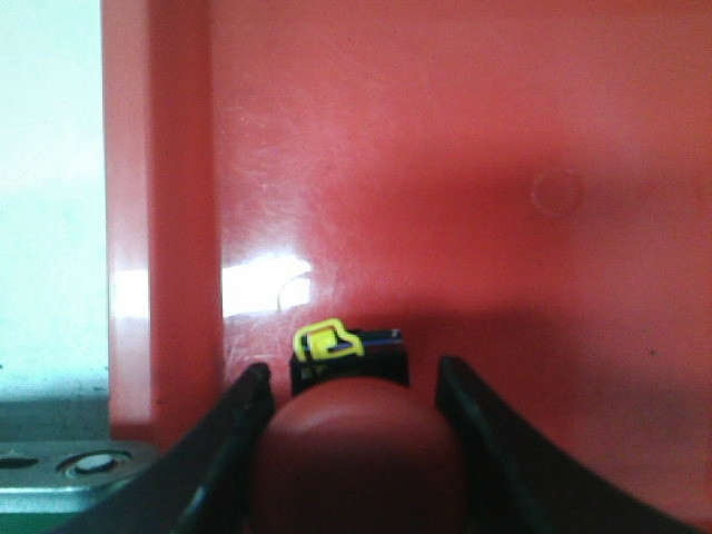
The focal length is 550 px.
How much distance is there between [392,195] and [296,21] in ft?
0.216

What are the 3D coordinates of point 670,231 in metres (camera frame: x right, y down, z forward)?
(0.105, -0.007, 0.183)

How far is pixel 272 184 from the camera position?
18.4 cm

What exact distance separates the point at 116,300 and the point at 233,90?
0.255 ft

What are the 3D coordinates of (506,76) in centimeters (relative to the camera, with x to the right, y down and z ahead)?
(5.1, -5.9, 18.3)

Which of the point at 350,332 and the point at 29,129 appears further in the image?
the point at 29,129

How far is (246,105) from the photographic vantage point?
0.602 ft

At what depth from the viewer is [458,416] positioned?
0.096 meters

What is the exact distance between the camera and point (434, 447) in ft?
0.297

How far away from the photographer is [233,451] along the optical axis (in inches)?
3.23

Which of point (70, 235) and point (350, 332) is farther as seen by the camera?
point (70, 235)

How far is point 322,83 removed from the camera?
0.603ft

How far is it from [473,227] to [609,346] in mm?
60

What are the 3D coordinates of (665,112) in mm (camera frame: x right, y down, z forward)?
(104, -47, 183)

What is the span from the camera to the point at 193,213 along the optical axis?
0.174 metres

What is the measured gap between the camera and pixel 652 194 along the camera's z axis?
18.3 centimetres

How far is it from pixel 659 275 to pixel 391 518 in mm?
140

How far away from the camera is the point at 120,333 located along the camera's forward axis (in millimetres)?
156

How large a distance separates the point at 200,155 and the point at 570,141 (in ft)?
0.400

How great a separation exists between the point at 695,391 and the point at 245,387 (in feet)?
0.516

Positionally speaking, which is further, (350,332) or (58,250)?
(58,250)
